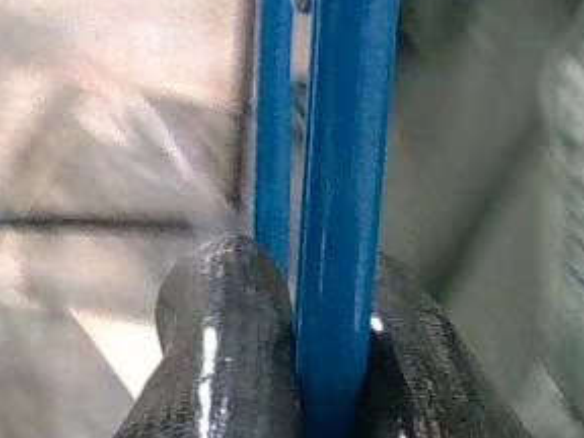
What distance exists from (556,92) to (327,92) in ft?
1.080

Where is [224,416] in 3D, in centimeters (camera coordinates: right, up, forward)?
(-0.5, -1.5, 6.2)

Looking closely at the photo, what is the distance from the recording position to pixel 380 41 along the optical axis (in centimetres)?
6.4

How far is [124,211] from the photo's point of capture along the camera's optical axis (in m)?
0.869

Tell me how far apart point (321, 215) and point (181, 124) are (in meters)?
0.878

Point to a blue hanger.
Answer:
[357, 61]

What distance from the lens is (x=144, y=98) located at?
929 mm

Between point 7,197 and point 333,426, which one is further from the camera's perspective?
point 7,197

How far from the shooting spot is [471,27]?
54.8 centimetres

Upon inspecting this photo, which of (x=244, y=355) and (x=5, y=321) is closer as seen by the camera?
(x=244, y=355)

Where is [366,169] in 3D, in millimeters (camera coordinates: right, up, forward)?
(6, 4, 64)

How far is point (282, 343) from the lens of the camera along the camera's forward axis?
0.073m

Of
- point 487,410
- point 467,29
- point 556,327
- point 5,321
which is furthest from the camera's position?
point 5,321

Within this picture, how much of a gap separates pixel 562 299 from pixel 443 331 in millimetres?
273

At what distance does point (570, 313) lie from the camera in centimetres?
32.1

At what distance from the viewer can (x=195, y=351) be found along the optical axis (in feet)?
0.226

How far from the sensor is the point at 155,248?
854mm
